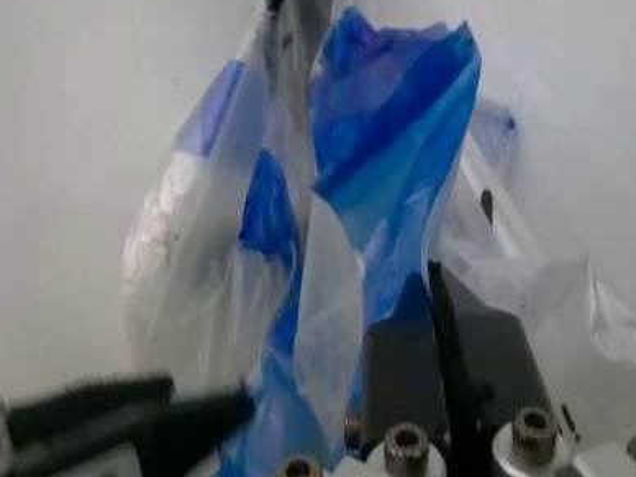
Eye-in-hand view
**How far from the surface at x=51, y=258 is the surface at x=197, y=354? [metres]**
0.221 metres

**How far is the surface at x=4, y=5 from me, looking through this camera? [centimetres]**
It's about 49.4 centimetres away.

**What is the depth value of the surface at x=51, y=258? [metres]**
The depth is 0.534 metres.

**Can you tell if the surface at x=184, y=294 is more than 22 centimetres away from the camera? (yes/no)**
Yes.

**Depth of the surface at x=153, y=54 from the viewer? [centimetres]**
Close to 44.9 centimetres.

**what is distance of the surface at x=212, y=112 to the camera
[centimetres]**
Approximately 37.7 centimetres.

